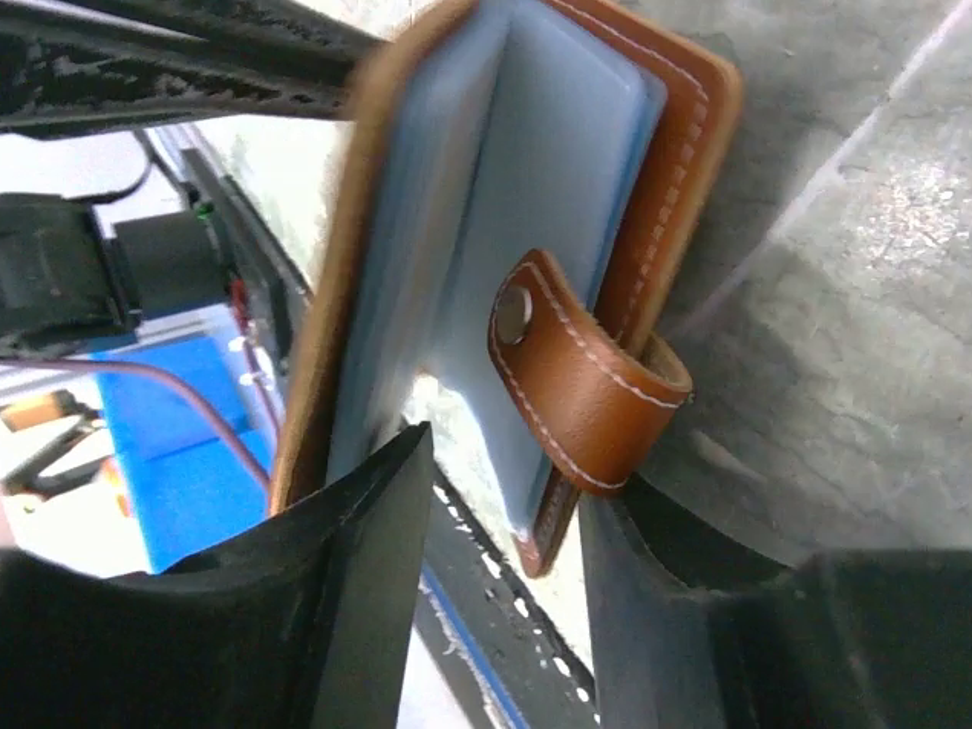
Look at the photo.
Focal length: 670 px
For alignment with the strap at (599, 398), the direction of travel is right.
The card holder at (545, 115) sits 0.074 meters from the gripper's fingertips.
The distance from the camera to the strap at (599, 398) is 0.095 meters.
